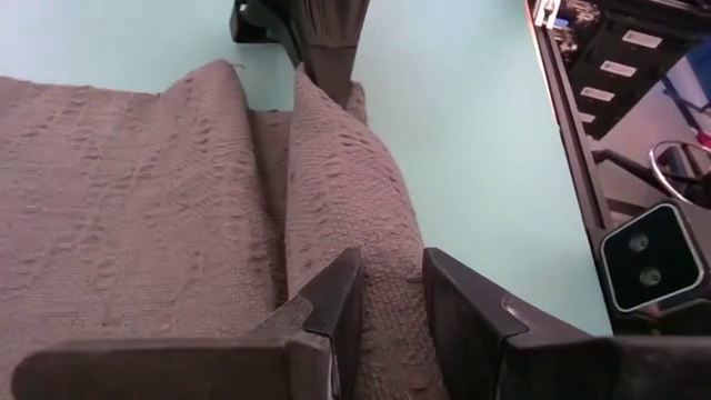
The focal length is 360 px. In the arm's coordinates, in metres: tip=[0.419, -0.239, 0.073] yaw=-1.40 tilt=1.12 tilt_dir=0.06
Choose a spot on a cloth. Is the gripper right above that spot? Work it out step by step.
Cloth: pixel (186, 200)
Going straight down, the gripper lands at: (391, 267)
Error right in the picture ~ -0.085 m
Error up in the picture ~ 0.060 m
Picture right, in the arm's axes = (cos(yaw), sin(yaw)) = (cos(-1.40), sin(-1.40)) = (0.170, -0.985)
Picture up, in the arm's axes = (-sin(yaw), cos(yaw)) = (0.985, 0.170)
Move = error right * picture right + error up * picture up = -0.085 * (0.170, -0.985) + 0.060 * (0.985, 0.170) = (0.045, 0.094) m
Goal = tip + move = (0.419, -0.239) + (0.045, 0.094) = (0.464, -0.145) m
Length of the move = sqrt(0.045**2 + 0.094**2) = 0.104 m
Lined up (within 0.02 m)? 0.104 >= 0.02, so no
